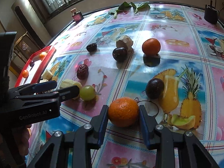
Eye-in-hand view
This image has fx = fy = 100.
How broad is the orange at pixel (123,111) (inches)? 1.3 inches
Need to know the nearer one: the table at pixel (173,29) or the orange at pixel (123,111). The orange
